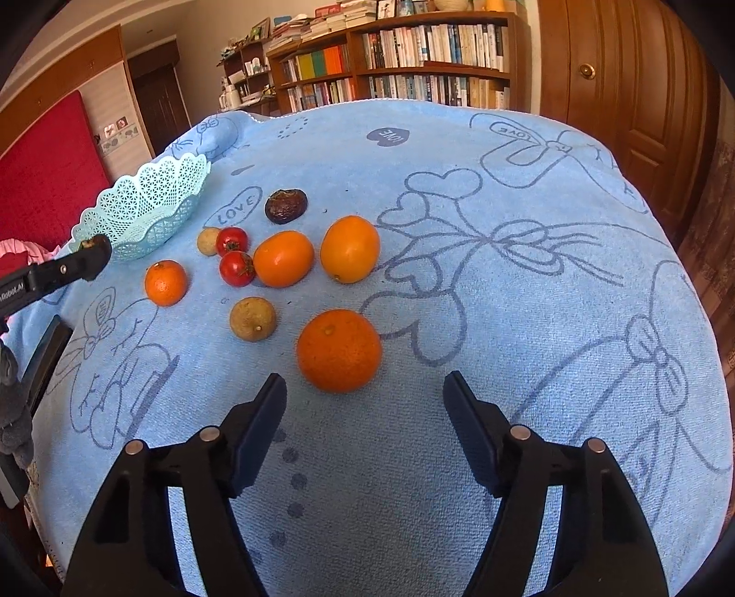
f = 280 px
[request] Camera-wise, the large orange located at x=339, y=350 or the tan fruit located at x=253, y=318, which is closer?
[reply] large orange
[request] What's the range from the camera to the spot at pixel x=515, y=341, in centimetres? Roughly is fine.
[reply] 14
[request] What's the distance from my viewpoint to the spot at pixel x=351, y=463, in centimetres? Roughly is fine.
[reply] 11
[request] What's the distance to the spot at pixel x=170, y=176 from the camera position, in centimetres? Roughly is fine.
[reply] 31
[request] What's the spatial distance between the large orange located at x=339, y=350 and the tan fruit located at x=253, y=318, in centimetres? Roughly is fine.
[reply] 6
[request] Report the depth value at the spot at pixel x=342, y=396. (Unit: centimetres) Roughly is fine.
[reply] 13
